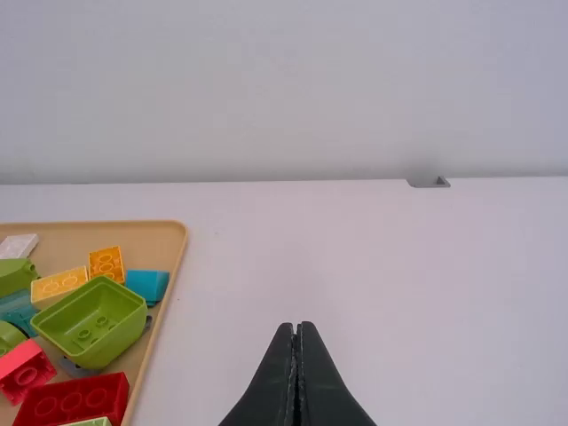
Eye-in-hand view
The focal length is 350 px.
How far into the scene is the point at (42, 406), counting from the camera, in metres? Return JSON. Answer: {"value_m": 0.24}
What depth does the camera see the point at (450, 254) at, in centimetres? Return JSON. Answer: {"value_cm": 41}
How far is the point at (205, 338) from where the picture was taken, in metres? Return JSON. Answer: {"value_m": 0.31}
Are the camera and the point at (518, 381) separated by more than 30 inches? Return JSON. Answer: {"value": false}
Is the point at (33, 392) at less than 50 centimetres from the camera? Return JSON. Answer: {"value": true}
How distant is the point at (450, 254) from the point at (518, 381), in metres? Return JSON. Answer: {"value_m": 0.16}
